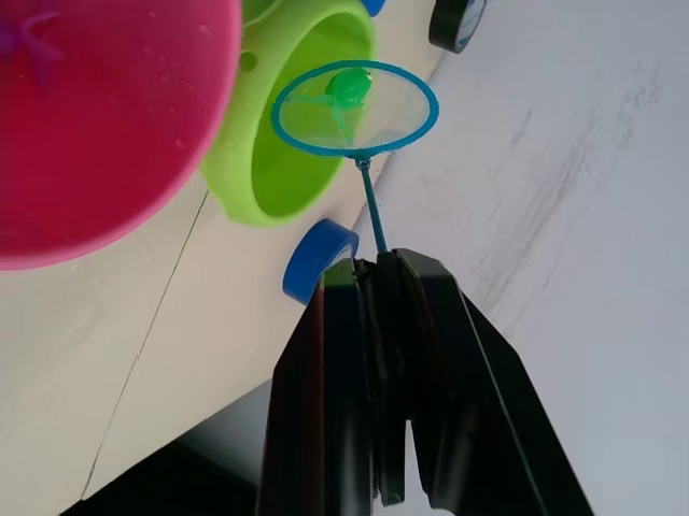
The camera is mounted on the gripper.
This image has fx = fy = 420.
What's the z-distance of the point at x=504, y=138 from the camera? 65.3 centimeters
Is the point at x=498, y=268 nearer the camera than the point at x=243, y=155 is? nope
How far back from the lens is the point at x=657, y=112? 58.8 centimeters
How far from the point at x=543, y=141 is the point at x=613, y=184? 11.8 centimeters
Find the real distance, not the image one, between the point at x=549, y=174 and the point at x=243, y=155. 57.2 centimeters
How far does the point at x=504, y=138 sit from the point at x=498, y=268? 20.3 centimeters
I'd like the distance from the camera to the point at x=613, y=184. 61.3 centimeters
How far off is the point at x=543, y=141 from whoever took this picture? 63.6 centimeters
